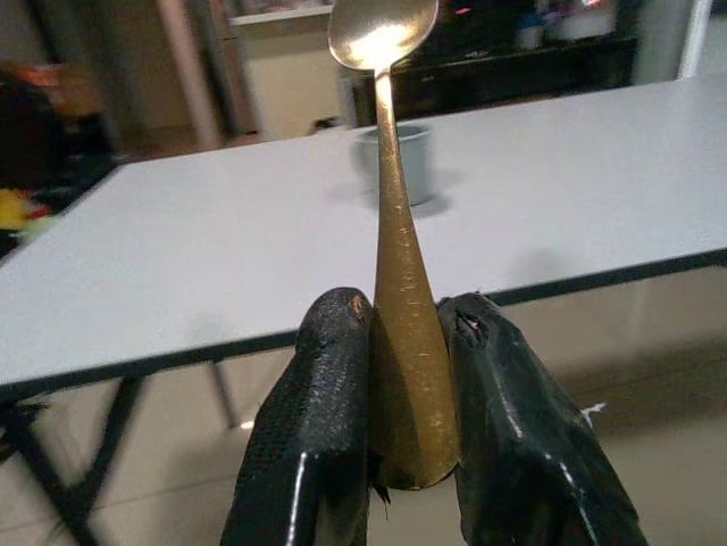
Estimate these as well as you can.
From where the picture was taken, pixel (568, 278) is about 33.7 cm away.
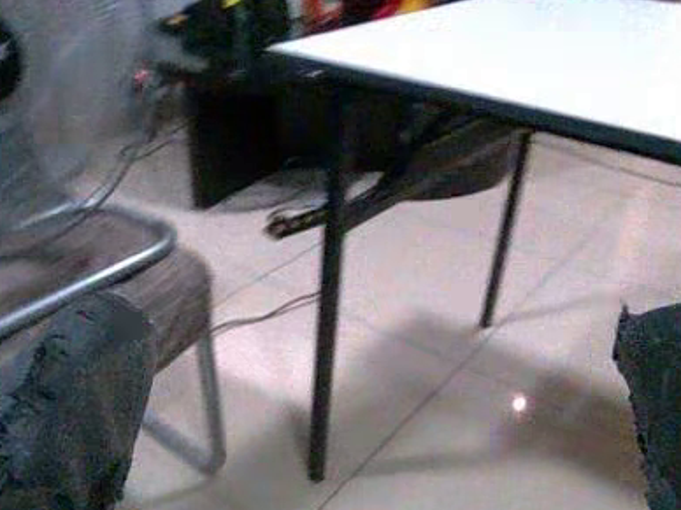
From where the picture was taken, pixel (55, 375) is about 7.4 cm away.
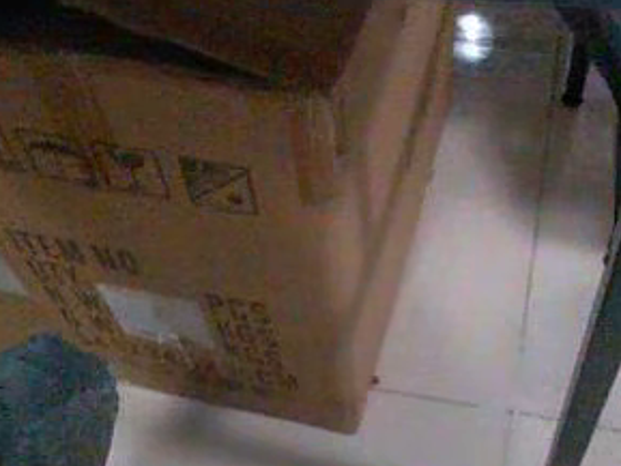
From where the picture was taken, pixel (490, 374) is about 89.0 cm away.
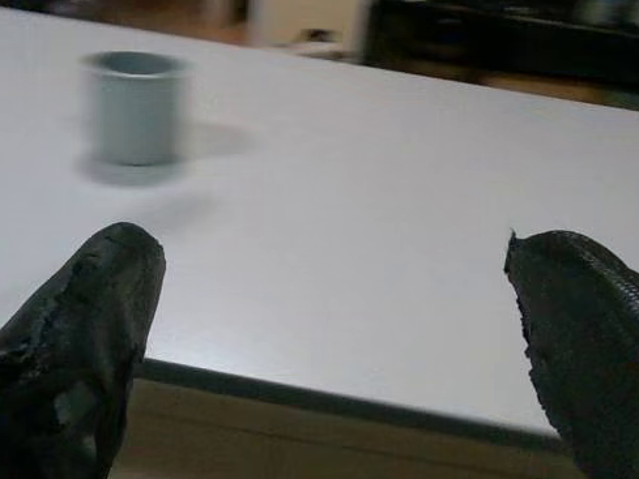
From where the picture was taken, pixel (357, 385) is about 25.8 cm away.
